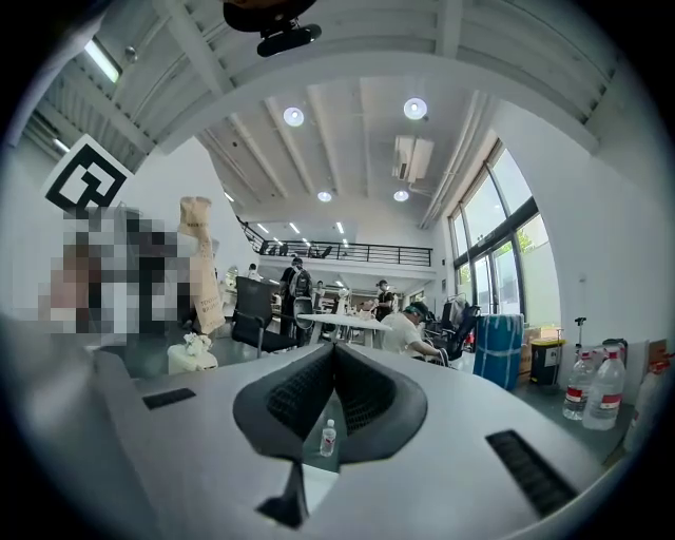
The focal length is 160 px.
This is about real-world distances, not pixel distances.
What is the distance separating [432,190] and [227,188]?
322.40 inches

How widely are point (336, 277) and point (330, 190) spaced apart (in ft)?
12.16

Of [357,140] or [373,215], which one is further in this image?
[373,215]

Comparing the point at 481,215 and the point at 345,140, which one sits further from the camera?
the point at 345,140

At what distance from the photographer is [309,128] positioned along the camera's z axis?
3.86m

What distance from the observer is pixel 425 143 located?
321.7 cm

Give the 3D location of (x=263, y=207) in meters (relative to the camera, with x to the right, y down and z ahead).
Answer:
(-3.537, -2.804, 6.829)

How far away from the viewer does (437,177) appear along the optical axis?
4.44 metres

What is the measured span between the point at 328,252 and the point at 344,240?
79.9cm

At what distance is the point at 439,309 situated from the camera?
4.67m

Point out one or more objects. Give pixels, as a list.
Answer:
- toothbrush [201,265]

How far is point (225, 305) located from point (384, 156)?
20.519 feet

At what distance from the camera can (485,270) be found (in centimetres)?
302.5

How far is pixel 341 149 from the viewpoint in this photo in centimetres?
444.1

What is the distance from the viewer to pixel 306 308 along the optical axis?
7.534 ft

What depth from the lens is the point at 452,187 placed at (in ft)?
12.66

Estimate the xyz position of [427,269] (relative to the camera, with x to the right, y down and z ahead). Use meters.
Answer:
(3.315, 0.104, 5.434)

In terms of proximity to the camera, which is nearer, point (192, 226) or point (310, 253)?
point (192, 226)
